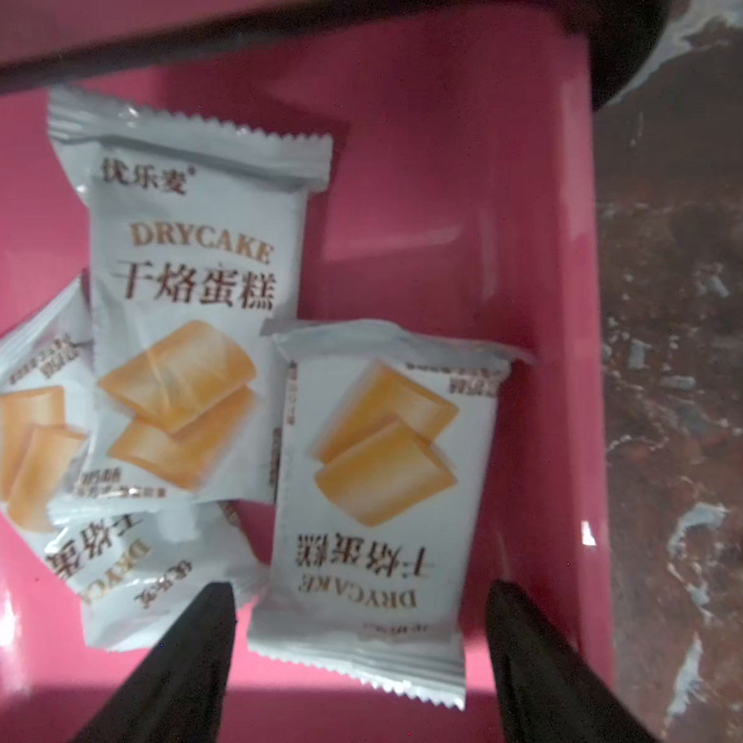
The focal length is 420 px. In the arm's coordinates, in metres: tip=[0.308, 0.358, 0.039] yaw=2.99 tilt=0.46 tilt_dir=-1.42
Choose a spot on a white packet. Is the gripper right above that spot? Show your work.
White packet: at (378, 490)
Where the gripper would land: (360, 603)
Gap right in the picture ≈ 0.005 m
Gap up in the picture ≈ 0.028 m
Picture right, in the arm's axes = (cos(yaw), sin(yaw)) = (cos(2.99), sin(2.99)) = (-0.989, 0.151)
Picture up, in the arm's axes = (-sin(yaw), cos(yaw)) = (-0.151, -0.989)
Move = gap right * picture right + gap up * picture up = 0.005 * (-0.989, 0.151) + 0.028 * (-0.151, -0.989) = (-0.009, -0.027) m
Goal = tip + move = (0.308, 0.358) + (-0.009, -0.027) = (0.299, 0.331) m
Distance to move = sqrt((-0.009)^2 + (-0.027)^2) = 0.028 m
Lined up (within 0.02 m)? 0.028 >= 0.02, so no
